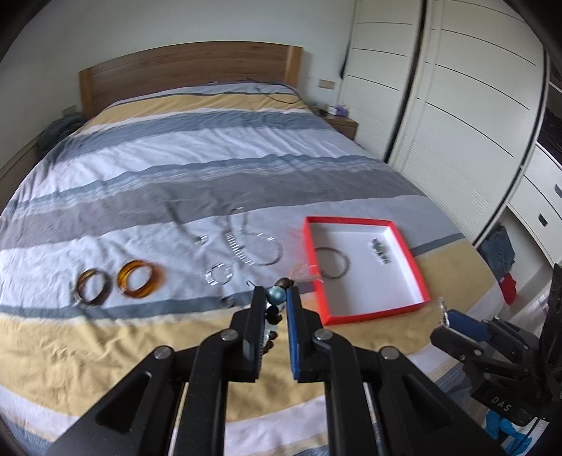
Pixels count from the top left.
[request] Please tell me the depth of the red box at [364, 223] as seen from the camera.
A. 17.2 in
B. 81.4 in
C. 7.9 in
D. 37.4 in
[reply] A.
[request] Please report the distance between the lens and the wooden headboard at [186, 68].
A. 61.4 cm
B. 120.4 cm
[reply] B.
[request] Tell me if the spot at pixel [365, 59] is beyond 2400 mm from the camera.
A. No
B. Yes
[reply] A.
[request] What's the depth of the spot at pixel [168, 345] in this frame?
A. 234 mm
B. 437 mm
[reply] A.
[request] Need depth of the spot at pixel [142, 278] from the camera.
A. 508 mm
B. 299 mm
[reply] B.
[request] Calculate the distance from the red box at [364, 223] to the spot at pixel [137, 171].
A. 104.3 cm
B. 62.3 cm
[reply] B.
